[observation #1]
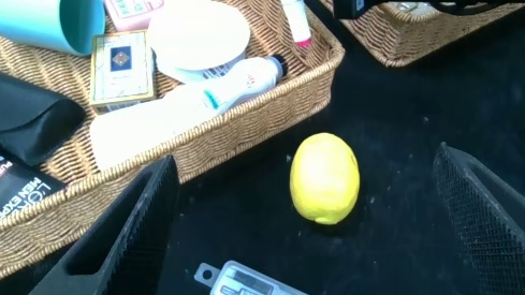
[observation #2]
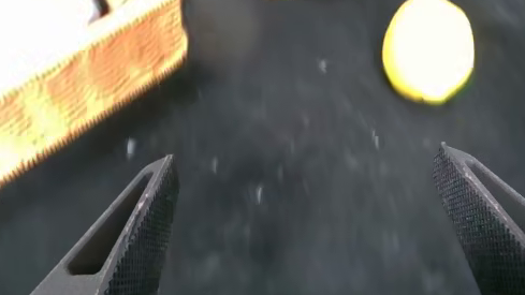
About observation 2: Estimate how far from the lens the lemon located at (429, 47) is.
10.1 inches
